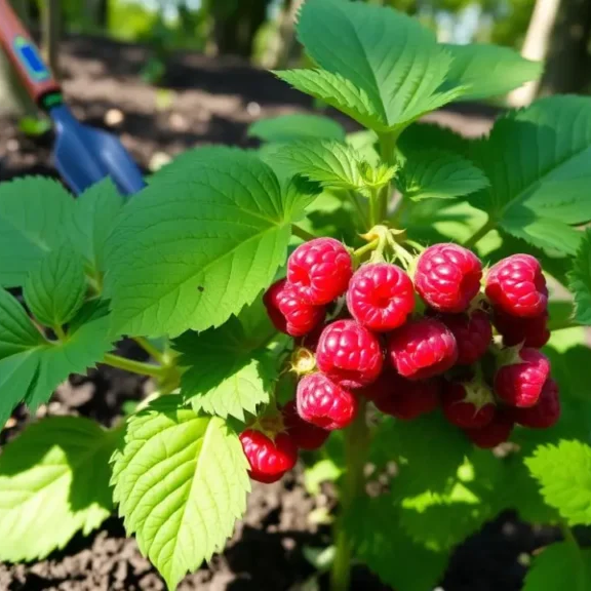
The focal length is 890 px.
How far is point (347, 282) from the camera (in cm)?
24.3
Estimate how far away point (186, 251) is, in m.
0.251
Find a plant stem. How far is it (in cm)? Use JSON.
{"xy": [135, 366], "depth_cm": 29.6}
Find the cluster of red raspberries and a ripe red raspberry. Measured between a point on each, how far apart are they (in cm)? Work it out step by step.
Cluster of red raspberries: at (407, 345), depth ≈ 23.6 cm
Ripe red raspberry: at (447, 277), depth ≈ 23.3 cm
Difference across the image ≈ 2.1 cm
Depth difference = 23.6 − 23.3 = 0.3 cm
Distance = √(difference across the image² + depth difference²) = √(2.1² + 0.3²) = 2.1 cm
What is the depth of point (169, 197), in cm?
25.6
